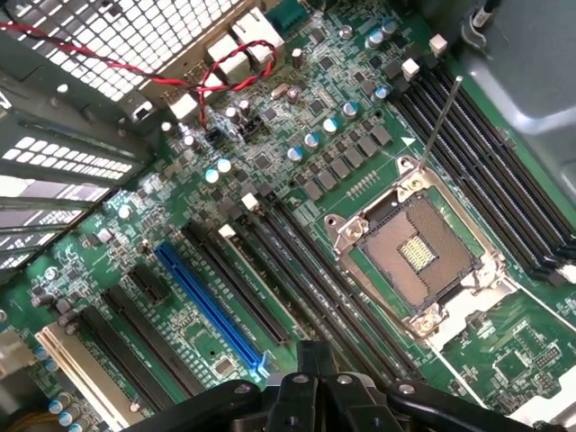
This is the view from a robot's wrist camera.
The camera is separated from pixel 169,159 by 21.3 centimetres.
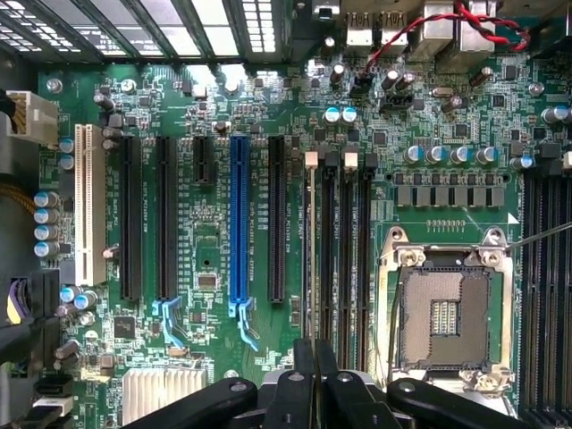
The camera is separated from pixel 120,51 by 18.5 centimetres.
